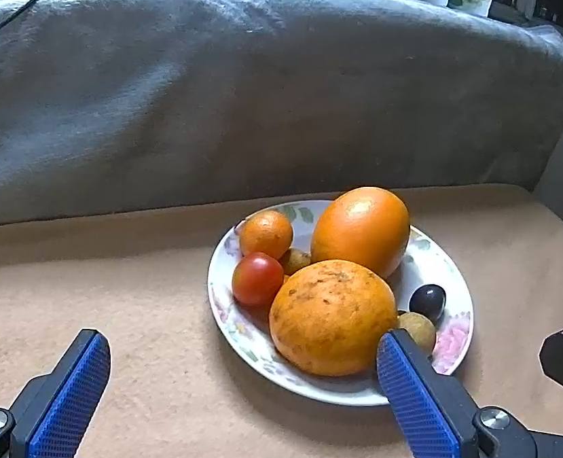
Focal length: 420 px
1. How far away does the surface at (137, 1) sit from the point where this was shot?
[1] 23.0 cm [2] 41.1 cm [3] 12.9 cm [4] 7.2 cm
1
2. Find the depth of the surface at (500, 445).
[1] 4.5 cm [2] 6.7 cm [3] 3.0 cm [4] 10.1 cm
2
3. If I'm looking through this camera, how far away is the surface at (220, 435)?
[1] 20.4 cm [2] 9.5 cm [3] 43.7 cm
1
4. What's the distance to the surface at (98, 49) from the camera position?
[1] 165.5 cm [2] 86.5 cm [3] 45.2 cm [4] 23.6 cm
4
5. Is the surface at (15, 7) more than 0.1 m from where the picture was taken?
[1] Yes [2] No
1
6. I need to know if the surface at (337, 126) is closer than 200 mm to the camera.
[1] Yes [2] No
2
